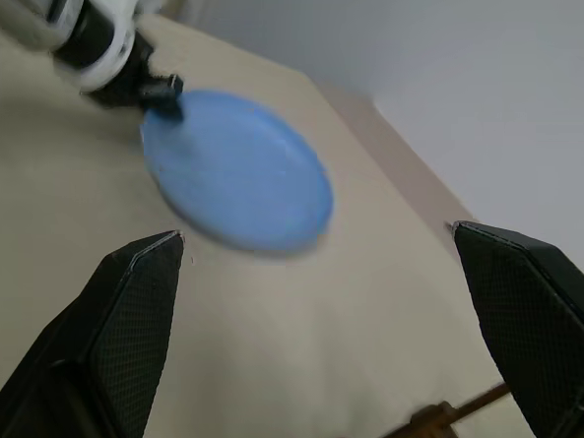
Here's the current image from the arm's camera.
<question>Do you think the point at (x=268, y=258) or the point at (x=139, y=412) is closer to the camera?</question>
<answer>the point at (x=139, y=412)</answer>
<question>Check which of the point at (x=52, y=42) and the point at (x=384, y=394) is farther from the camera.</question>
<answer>the point at (x=384, y=394)</answer>
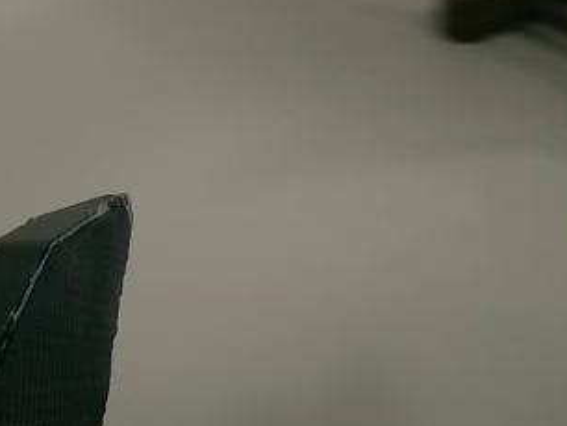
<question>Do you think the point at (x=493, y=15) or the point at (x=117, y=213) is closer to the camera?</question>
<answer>the point at (x=117, y=213)</answer>
